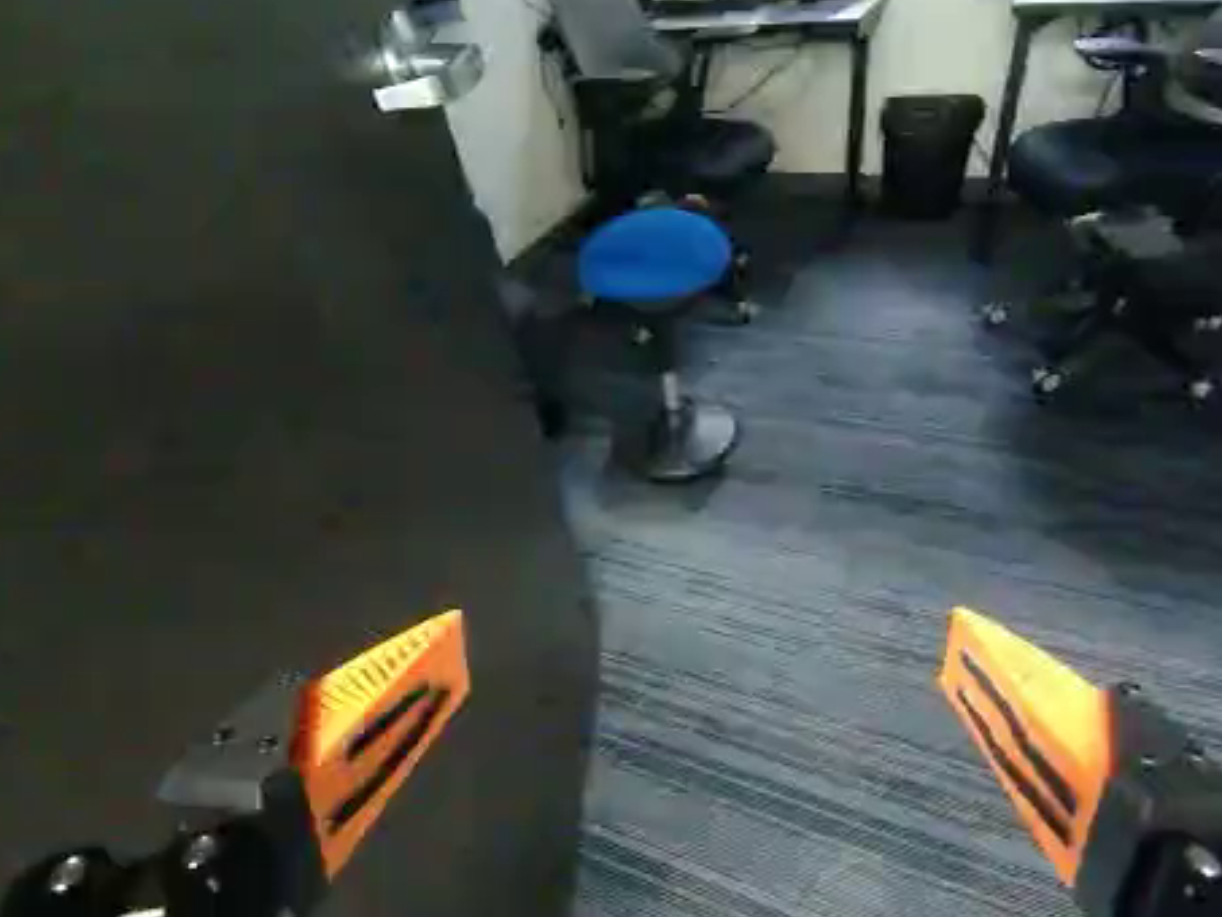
Can the hand, opened 0.4 m, get around the bin?
yes
From the camera's point of view, is the blue stool or the dark door farther away?
blue stool
